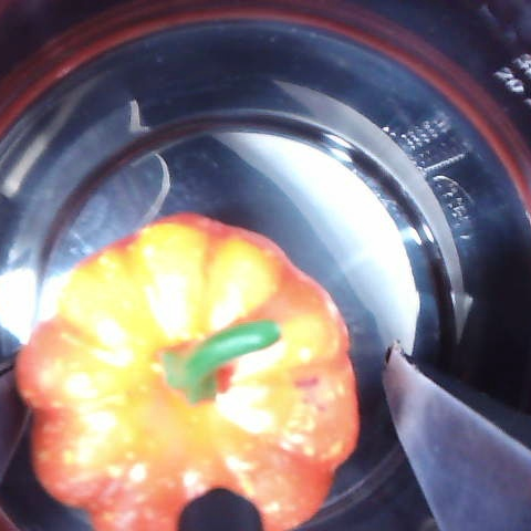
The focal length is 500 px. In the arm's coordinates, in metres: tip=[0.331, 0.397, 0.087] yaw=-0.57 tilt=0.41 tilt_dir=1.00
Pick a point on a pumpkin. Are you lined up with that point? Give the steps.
Pumpkin: pixel (187, 377)
Where the gripper would land: (212, 360)
Gap right in the image ≈ -0.005 m
Gap up in the image ≈ 0.004 m
Image right, in the arm's axes = (cos(yaw), sin(yaw)) = (cos(-0.57), sin(-0.57)) = (0.842, -0.540)
Image up, in the arm's axes = (-sin(yaw), cos(yaw)) = (0.540, 0.842)
Move = gap right * image right + gap up * image up = -0.005 * (0.842, -0.540) + 0.004 * (0.540, 0.842) = (-0.002, 0.006) m
Target = tip + move = (0.331, 0.397) + (-0.002, 0.006) = (0.329, 0.403) m
Length of the move = sqrt((-0.002)^2 + 0.006^2) = 0.006 m
Lined up (within 0.02 m)? 0.006 < 0.02, so yes
